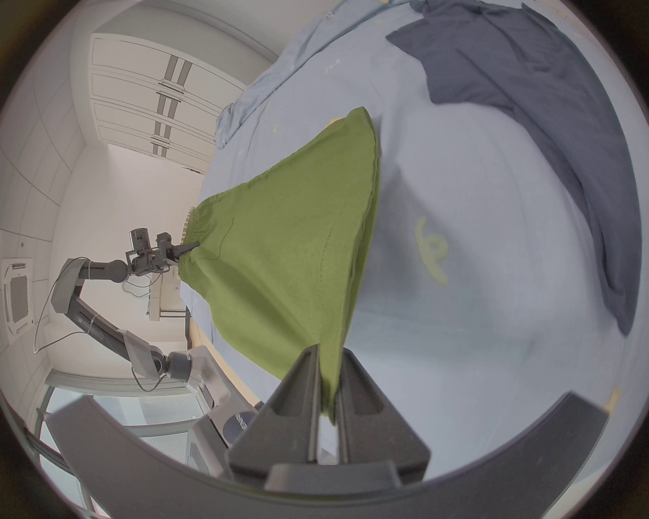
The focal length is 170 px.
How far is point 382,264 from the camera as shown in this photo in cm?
14.0

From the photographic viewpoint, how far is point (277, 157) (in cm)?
30.7

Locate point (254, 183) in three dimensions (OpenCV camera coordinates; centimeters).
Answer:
(-12.8, -13.9, 29.2)

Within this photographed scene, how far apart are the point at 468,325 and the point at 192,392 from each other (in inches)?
24.37

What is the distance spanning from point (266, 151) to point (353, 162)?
0.291 m

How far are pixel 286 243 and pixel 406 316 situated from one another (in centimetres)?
14.5

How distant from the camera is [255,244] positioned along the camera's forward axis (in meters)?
0.240

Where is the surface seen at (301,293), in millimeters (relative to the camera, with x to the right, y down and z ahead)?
(-22, 33, 169)

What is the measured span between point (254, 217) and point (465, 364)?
0.304 metres

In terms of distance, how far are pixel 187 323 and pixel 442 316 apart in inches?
154.50

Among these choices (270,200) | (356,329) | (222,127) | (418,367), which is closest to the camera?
(418,367)

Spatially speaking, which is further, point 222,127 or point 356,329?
point 222,127

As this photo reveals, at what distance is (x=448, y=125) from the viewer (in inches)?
4.45

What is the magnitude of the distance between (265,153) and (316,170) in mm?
245

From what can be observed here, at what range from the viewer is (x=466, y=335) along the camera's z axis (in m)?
0.090

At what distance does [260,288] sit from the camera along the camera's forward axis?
21.7 centimetres

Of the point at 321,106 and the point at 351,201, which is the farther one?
the point at 321,106

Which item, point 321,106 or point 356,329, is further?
point 321,106

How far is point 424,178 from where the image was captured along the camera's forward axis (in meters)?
0.126

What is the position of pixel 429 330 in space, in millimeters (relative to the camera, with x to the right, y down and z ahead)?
(74, 50, 107)

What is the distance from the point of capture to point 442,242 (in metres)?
0.112

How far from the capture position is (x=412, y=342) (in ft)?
0.372

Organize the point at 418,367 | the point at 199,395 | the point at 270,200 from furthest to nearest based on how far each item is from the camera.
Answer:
the point at 199,395 → the point at 270,200 → the point at 418,367
